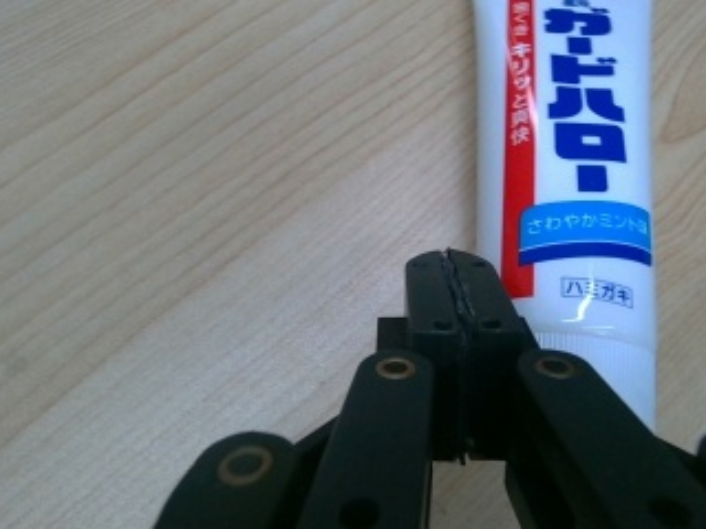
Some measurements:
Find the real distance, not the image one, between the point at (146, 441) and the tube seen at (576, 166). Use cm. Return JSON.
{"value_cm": 12.7}
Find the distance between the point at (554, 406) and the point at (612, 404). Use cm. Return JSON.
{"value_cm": 0.8}
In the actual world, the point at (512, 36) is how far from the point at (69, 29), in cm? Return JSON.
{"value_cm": 14.3}
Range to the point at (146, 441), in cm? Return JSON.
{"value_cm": 12.5}
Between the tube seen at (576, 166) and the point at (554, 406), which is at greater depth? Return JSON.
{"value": "tube seen at (576, 166)"}
